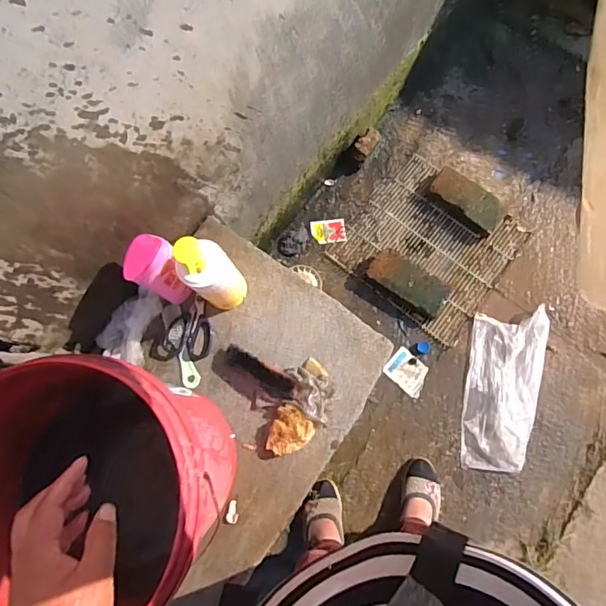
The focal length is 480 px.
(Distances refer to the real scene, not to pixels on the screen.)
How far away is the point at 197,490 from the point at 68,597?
0.182 metres

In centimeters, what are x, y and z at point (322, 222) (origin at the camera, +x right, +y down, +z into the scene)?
(6.4, -25.9, 149.8)

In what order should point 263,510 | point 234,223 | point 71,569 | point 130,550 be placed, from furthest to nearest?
1. point 234,223
2. point 263,510
3. point 130,550
4. point 71,569

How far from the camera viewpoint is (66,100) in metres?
0.552

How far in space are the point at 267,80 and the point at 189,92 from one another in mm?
207

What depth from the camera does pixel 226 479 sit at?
0.820m

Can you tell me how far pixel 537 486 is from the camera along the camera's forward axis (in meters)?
1.277

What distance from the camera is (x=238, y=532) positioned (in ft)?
2.899

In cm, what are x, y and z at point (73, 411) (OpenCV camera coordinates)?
(-33.7, 15.6, 76.8)

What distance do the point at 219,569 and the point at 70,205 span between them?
0.632 m

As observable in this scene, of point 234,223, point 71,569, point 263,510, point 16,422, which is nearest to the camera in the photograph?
point 71,569

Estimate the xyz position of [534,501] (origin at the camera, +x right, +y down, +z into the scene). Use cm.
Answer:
(60.3, 50.8, 126.9)

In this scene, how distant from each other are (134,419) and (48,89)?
1.652 ft

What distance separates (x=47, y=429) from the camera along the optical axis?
0.747 meters

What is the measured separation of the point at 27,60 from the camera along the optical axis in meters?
0.483

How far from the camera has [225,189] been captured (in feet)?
3.336

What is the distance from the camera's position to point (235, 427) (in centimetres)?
93.0

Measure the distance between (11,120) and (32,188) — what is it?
0.104 m

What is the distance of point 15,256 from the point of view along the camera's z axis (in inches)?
26.14

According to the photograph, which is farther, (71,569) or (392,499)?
(392,499)

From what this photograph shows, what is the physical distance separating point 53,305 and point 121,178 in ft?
0.774

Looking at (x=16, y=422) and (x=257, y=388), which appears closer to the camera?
(x=16, y=422)

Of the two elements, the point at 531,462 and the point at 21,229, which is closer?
the point at 21,229
